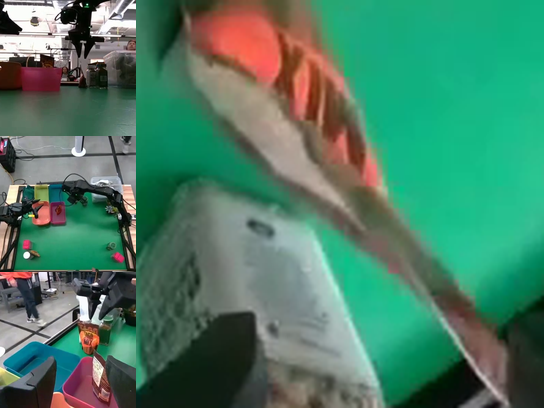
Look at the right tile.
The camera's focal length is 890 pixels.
Range to the spot at pixel (416, 174)? No need to be exact.
around 26 cm
Depth estimate for the spot at pixel (468, 176), please. No need to be exact.
around 27 cm
closest to cam between the spot at pixel (276, 233) and the spot at pixel (449, 398)?
the spot at pixel (276, 233)
From this vantage point, how far off is the spot at pixel (318, 354)? No need to be exact.
around 20 cm
The spot at pixel (252, 286) is how far from the camera? No need to be exact.
around 21 cm
What depth does the camera see the spot at pixel (367, 50) at? No need to be exact.
around 24 cm
